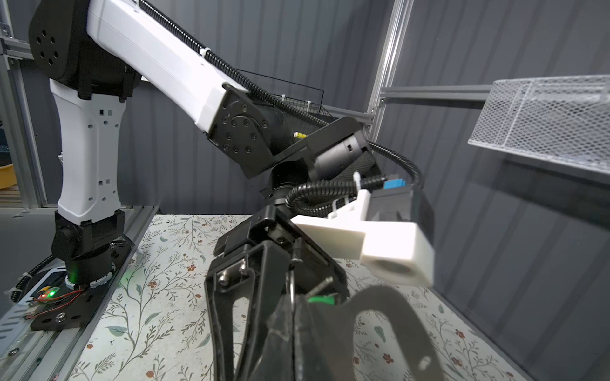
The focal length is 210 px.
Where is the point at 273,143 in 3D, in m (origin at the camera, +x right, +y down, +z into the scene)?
(-0.021, -0.039, 0.213)

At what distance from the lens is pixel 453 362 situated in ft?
1.269

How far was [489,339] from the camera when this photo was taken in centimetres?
46.7

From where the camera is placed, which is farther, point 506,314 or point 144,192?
point 144,192

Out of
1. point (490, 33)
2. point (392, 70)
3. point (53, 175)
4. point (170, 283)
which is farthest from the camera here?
point (392, 70)

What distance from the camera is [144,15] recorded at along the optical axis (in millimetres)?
230

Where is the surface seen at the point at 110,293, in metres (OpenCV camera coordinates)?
(-0.341, 0.189, 0.398)

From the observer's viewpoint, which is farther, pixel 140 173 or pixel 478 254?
pixel 140 173

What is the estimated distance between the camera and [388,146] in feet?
2.550

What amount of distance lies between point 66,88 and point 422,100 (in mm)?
789

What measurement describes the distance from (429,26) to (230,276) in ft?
2.720

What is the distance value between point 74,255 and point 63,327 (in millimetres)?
101

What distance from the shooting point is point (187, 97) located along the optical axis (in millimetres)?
227

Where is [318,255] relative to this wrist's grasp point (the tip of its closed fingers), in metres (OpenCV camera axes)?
(0.020, 0.000, 0.070)

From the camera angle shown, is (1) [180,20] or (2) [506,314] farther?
(1) [180,20]

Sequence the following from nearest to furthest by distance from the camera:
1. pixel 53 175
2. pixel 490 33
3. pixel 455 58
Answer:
pixel 490 33
pixel 455 58
pixel 53 175

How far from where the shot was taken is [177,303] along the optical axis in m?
0.402

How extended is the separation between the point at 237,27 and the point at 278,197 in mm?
617

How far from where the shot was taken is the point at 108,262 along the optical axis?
41.1 centimetres

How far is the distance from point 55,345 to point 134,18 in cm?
43.1

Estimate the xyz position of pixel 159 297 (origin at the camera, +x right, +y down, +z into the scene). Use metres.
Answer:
(-0.255, 0.200, 0.407)

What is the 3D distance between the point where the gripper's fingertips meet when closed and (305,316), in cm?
2.0

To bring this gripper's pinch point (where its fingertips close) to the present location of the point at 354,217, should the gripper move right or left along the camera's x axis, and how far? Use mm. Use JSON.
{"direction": "right", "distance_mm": 40}

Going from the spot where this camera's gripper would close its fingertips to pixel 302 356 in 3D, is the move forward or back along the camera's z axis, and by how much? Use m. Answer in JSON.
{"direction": "back", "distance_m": 0.034}

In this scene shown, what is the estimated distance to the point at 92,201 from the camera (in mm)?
336

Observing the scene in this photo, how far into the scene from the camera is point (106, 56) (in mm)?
269

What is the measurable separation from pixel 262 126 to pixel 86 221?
34.9 centimetres
